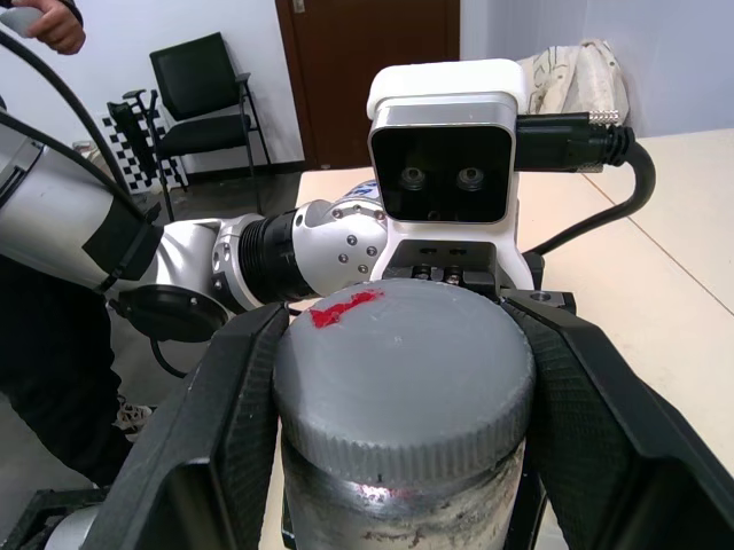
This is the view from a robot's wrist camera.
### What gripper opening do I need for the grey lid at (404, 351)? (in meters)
0.043 m

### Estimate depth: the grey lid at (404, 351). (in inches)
3.2 in

